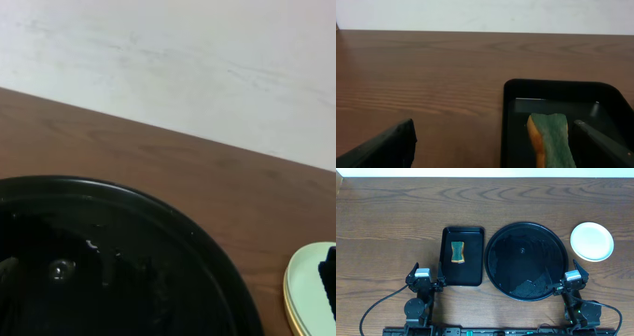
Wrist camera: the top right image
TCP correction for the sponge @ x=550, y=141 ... Right 8 cm; down 13 cm.
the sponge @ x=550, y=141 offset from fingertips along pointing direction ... 11 cm.
